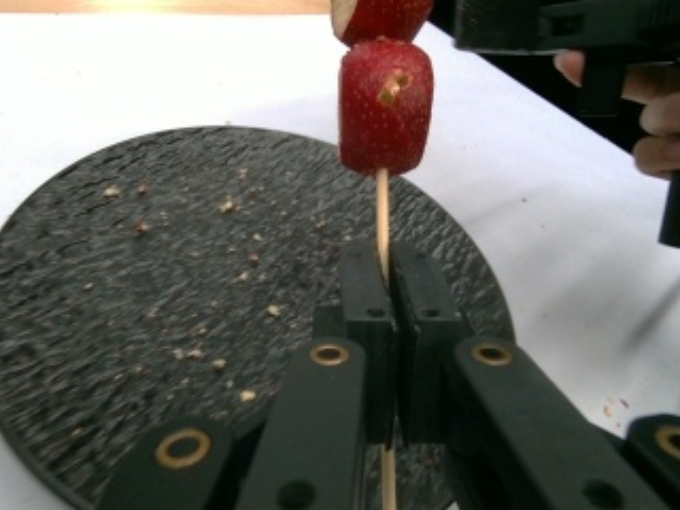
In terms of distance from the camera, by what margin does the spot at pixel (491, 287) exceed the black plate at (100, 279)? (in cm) 4.3
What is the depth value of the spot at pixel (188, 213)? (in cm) 21.4
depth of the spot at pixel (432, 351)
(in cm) 7.7
